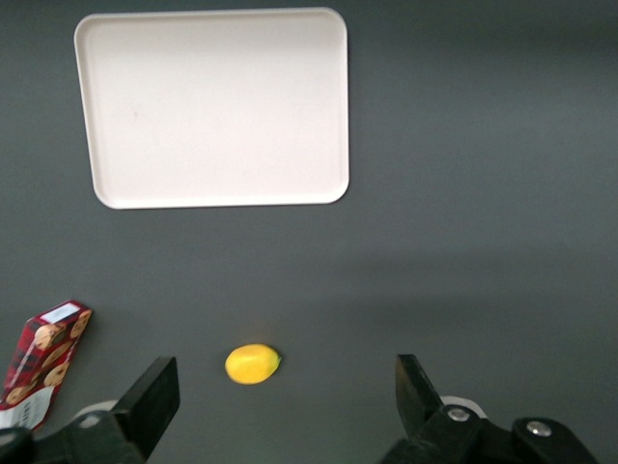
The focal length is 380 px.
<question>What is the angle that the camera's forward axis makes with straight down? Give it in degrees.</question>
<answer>10</answer>
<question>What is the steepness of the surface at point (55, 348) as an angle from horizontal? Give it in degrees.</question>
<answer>81</answer>
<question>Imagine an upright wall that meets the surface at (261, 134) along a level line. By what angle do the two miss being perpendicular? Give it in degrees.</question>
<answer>0</answer>
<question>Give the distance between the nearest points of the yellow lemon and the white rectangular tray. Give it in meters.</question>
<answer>0.219</answer>
